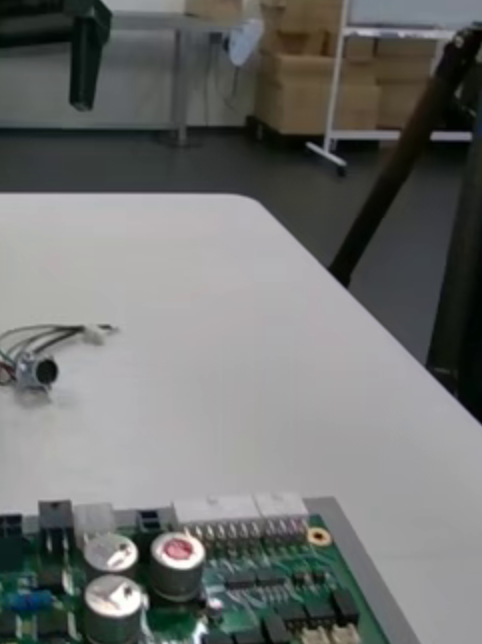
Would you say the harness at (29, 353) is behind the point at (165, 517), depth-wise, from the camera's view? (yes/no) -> yes
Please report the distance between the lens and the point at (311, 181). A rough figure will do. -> The picture puts the point at (311, 181) at a depth of 179 inches.
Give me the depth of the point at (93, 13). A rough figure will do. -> Measured from the camera, the point at (93, 13) is 23 inches away.
